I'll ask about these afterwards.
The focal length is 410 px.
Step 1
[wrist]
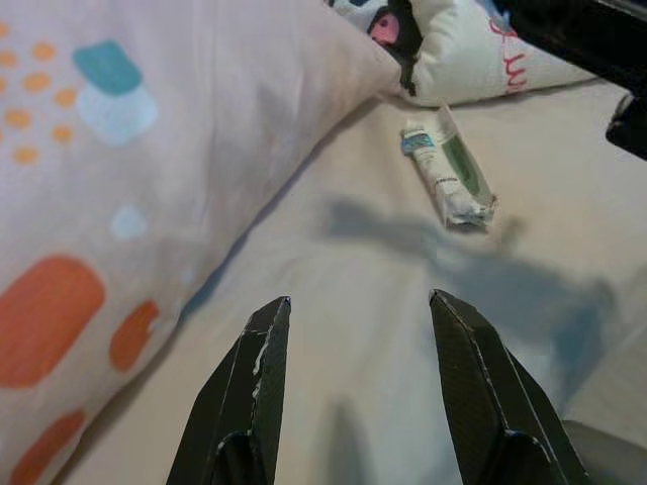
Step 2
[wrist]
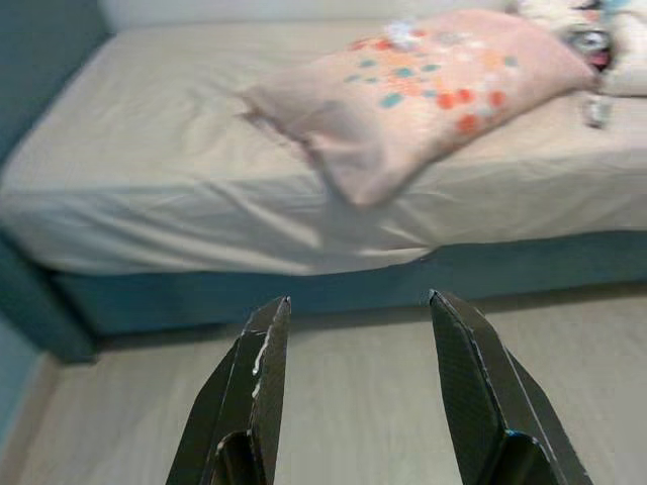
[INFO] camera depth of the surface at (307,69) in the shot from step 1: 255 millimetres
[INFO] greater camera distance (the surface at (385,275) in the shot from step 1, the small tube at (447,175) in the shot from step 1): the small tube at (447,175) in the shot from step 1
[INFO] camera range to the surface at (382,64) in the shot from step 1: 355 millimetres
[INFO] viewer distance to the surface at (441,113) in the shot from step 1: 379 millimetres
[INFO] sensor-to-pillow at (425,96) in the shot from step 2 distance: 644 millimetres
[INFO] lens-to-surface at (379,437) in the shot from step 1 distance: 167 millimetres
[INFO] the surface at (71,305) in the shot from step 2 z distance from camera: 836 millimetres
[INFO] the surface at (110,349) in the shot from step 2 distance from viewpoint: 976 millimetres
